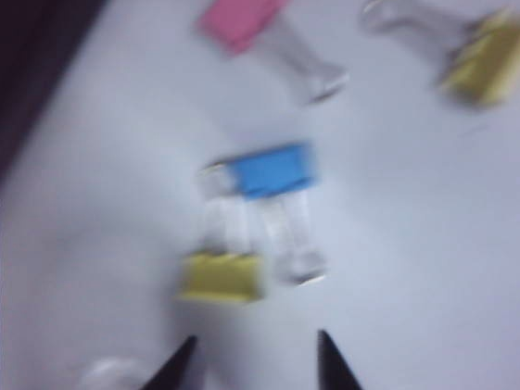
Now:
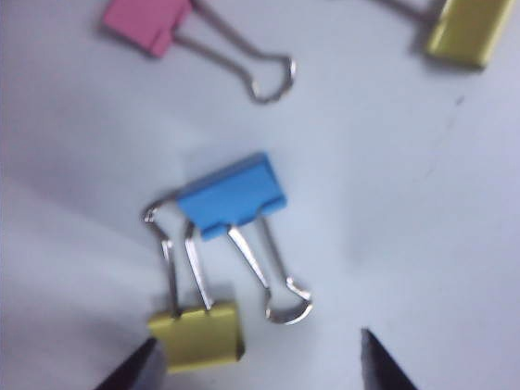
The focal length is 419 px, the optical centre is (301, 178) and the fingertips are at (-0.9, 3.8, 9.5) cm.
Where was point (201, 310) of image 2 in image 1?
[229, 256]
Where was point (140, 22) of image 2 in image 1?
[231, 22]
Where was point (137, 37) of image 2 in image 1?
[226, 33]
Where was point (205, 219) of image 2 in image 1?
[248, 184]
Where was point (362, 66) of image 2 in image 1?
[394, 88]
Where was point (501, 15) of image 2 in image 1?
[519, 62]
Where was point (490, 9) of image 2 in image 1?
[510, 56]
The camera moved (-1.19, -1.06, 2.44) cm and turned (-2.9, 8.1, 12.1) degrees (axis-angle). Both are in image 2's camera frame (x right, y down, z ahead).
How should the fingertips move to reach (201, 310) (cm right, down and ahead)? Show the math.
In image 1: (229, 256)
Lens distortion: small
Without the rotation = (229, 256) rotated by (2.9, -8.1, -12.1) degrees = (184, 256)
Disparity in y = 256 - 310 = -54 px
Pixels from centre = 256 - 178 = 78 px
Depth = (focal length * move down - pixels from centre * move ahead) / disparity = (419 * (-1.06) - 78 * 2.44) / (-54) = (-444.14 - 190.32) / (-54) = -634.46 / (-54) = 11.7 cm
Right of the camera = (x - centre x) * depth / focal length = (201 - 301) * 11.7 / 419 = -2.8 cm
Down from the camera = (y - centre y) * depth / focal length = (310 - 178) * 11.7 / 419 = 3.7 cm
From the fingertips = (right, down, depth) - fingertips = (-2.8, 3.7, 11.7) - (-0.9, 3.8, 9.5) = (-1.9, -0.1, 2.2) cm
Is that point where the fingertips would close? no
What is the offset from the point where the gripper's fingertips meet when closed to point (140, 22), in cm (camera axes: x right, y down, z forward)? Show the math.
In image 1: (231, 22)
Lens distortion: small
Without the rotation = (231, 22) rotated by (2.9, -8.1, -12.1) degrees = (131, 16)
Disparity in x = 131 - 140 = -9 px, too small to triangulate
Depth ≈ 10.5 cm
Right of the camera = (x - centre x) * depth / focal length = (140 - 301) * 10.5 / 419 = -4.0 cm
Down from the camera = (y - centre y) * depth / focal length = (22 - 178) * 10.5 / 419 = -3.9 cm
From the fingertips = (right, down, depth) - fingertips = (-4.0, -3.9, 10.5) - (-0.9, 3.8, 9.5) = (-3.1, -7.7, 1.0) cm
Is that point where the fingertips would close? no
